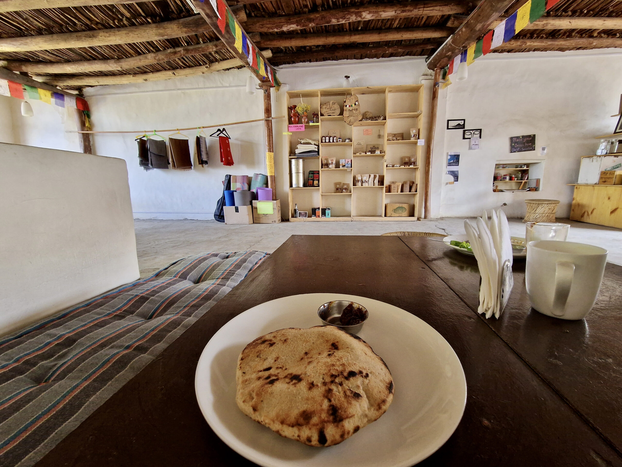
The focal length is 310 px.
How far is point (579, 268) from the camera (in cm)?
42.4
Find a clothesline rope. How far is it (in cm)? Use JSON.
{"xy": [178, 130], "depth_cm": 359.2}
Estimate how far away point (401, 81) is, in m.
3.163
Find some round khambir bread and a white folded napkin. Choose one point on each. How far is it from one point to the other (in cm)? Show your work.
Round khambir bread: at (313, 384), depth ≈ 29.6 cm
White folded napkin: at (492, 260), depth ≈ 45.5 cm
Offset across the image ≈ 28.1 cm
Depth offset = 45.5 − 29.6 = 15.9 cm
Distance = √(offset across the image² + depth offset²) = √(28.1² + 15.9²) = 32.3 cm
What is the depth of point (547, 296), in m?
0.449
